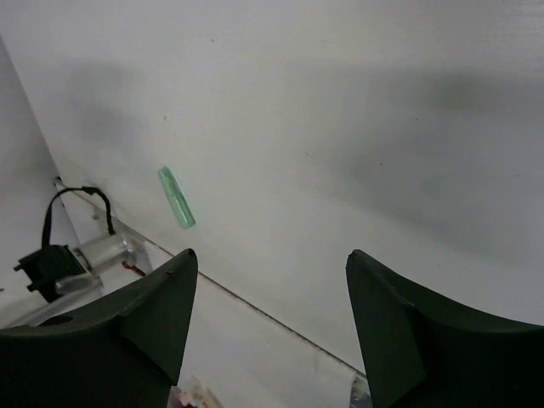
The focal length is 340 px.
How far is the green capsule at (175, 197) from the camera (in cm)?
43.9
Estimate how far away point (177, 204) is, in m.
0.43
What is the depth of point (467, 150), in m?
0.20
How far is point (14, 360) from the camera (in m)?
0.05
